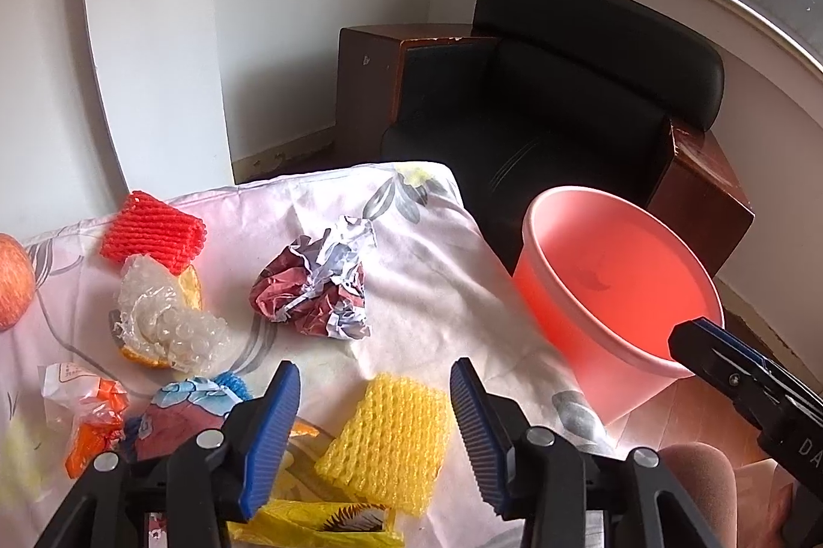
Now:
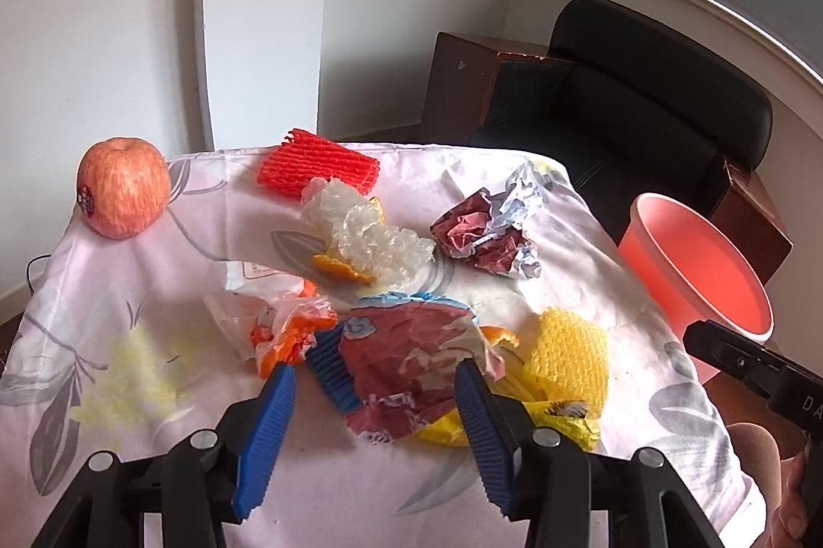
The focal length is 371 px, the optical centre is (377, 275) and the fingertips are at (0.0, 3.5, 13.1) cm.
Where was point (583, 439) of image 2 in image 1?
out of view
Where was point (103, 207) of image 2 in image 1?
out of view
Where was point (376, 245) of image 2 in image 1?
[167, 333]
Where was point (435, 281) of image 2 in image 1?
[251, 353]
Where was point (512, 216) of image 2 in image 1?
[337, 264]
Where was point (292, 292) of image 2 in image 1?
[88, 396]
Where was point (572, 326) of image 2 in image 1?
[398, 400]
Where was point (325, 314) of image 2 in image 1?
[108, 420]
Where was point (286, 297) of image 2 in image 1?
[82, 402]
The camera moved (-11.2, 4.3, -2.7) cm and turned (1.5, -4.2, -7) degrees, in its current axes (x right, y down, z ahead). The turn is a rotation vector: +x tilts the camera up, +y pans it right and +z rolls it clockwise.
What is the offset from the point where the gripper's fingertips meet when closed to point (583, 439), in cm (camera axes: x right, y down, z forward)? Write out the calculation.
Same point in image 1: out of view, so can't triangulate
Estimated depth ~ 15.7 cm
Right of the camera ~ 10.6 cm
Down from the camera ~ 8.5 cm
Offset = (right, down, depth) - fingertips = (10.6, 8.5, 15.7) - (0.0, 3.5, 13.1) = (10.6, 5.0, 2.6) cm
If I closed now, would that point be between the fingertips? no
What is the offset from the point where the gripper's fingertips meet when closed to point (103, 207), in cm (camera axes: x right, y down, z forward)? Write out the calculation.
Same point in image 1: out of view, so can't triangulate
Estimated depth ~ 21.3 cm
Right of the camera ~ -20.0 cm
Down from the camera ~ -4.9 cm
Offset = (right, down, depth) - fingertips = (-20.0, -4.9, 21.3) - (0.0, 3.5, 13.1) = (-20.0, -8.4, 8.2) cm
If I closed now, would that point be between the fingertips? no
